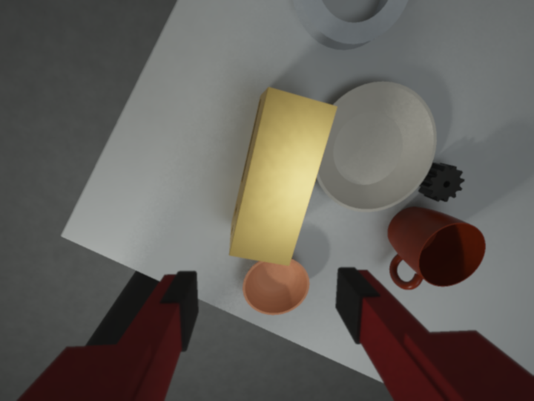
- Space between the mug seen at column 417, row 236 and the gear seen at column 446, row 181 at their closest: 0.4 inches
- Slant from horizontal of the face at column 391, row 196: 36 degrees
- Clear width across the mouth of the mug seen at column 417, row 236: 3.0 inches
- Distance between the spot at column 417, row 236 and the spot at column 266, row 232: 6.7 inches
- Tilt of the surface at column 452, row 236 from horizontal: 84 degrees
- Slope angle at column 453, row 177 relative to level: 0 degrees
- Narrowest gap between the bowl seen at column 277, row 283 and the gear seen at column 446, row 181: 6.9 inches
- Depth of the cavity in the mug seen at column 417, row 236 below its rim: 2.6 inches
